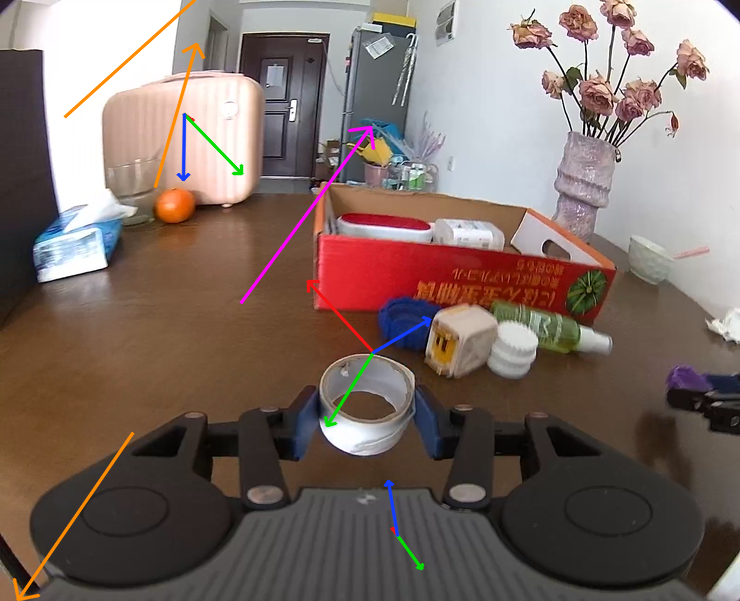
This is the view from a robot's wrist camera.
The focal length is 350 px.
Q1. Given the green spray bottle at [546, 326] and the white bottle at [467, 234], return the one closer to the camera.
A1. That would be the green spray bottle.

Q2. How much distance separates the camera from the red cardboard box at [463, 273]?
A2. 30 cm, roughly.

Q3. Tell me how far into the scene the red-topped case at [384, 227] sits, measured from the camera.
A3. 44 cm, roughly.

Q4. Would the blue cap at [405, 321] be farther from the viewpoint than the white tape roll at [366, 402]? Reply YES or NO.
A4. YES

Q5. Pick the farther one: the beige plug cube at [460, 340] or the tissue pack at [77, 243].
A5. The tissue pack is more distant.

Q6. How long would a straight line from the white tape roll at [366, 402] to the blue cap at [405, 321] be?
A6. Looks like 8 cm.

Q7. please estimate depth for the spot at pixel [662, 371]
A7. Approximately 27 cm.

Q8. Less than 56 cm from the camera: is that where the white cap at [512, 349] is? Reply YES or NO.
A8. YES

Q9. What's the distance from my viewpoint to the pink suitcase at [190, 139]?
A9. 46 cm from the camera.

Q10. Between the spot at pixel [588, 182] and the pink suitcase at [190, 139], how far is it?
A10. Roughly 76 cm in a straight line.

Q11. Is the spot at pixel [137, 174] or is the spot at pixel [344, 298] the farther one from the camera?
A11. The spot at pixel [137, 174] lies farther out.

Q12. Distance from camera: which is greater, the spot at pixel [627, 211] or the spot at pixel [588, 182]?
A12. The spot at pixel [627, 211] is the more distant one.

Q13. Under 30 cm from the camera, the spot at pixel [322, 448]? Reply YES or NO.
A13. YES

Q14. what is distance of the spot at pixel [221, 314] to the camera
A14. Looks like 28 cm.

